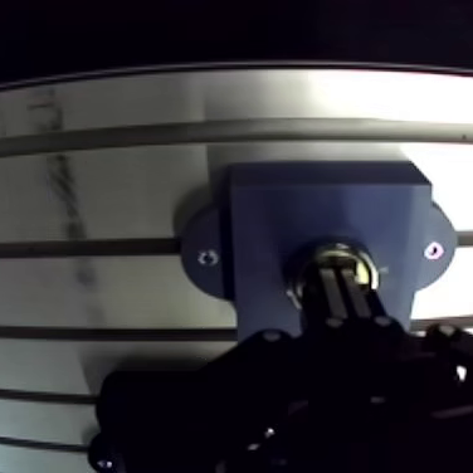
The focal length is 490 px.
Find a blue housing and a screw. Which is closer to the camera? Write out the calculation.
Blue housing: pixel (274, 208), depth ≈ 17.2 cm
Screw: pixel (209, 255), depth ≈ 20.0 cm
Depths: 17.2 < 20.0
Answer: blue housing
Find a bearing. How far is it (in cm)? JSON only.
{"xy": [303, 267], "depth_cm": 17.6}
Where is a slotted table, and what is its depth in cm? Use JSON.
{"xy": [33, 289], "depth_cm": 21.8}
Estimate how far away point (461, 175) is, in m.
0.193
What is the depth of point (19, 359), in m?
0.241
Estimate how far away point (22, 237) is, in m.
0.203
